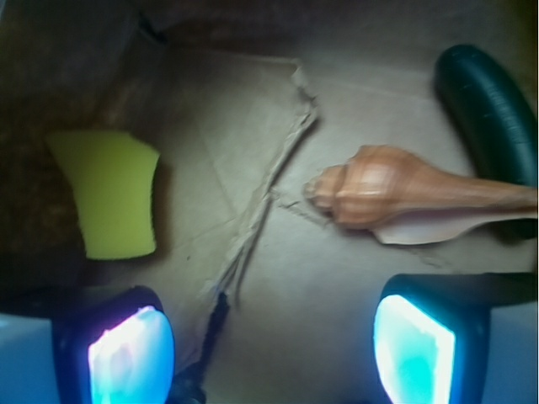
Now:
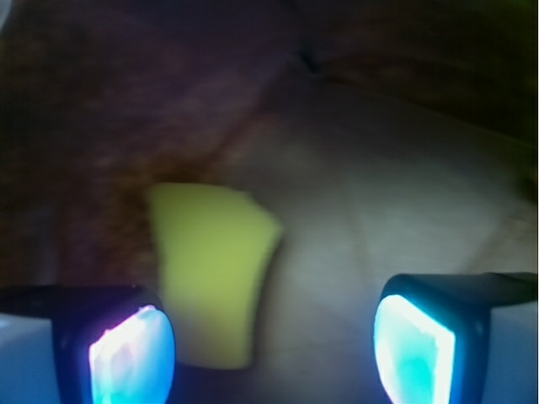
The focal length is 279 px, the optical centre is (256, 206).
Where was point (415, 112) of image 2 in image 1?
[234, 54]
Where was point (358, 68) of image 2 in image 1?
[190, 29]
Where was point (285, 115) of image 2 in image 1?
[145, 77]
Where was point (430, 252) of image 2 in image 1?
[255, 150]
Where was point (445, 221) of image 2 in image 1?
[261, 126]
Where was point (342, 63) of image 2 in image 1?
[177, 28]
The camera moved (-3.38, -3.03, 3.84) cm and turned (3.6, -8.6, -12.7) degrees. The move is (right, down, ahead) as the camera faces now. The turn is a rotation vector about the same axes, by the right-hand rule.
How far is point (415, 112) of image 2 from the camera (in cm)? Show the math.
Match in image 1: (234, 54)
Lens distortion: too large to triangulate
Depth ≈ 10.0 cm
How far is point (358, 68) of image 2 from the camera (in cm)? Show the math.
Match in image 1: (190, 29)
Lens distortion: too large to triangulate
Depth ≈ 10.8 cm
